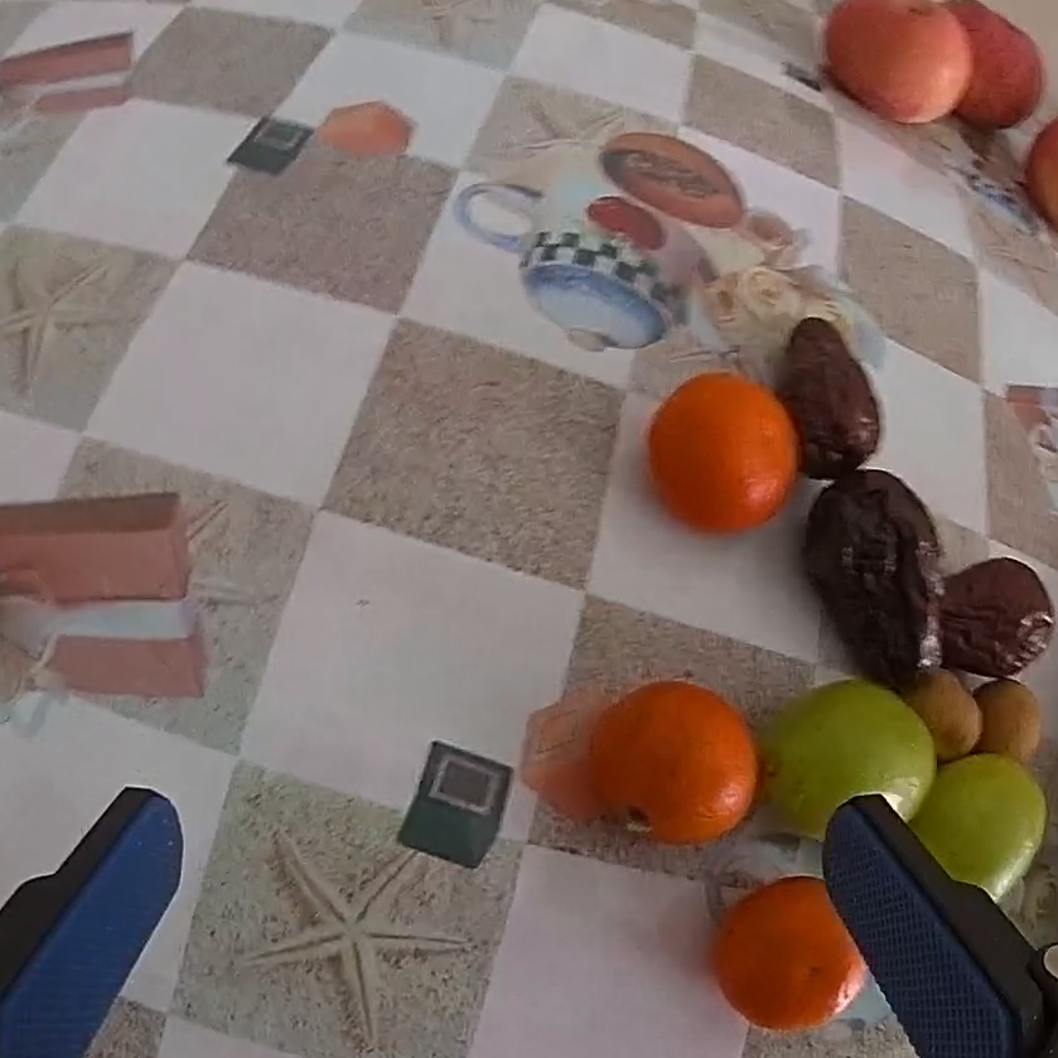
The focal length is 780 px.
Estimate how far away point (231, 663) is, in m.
0.17
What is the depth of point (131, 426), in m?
0.18
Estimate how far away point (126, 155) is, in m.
0.20
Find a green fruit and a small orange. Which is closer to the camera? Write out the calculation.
Green fruit: at (844, 740), depth ≈ 15.0 cm
Small orange: at (724, 439), depth ≈ 17.3 cm
Compare the depths: 15.0 < 17.3
Closer to the camera: green fruit
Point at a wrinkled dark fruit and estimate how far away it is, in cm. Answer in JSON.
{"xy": [871, 536], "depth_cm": 17.2}
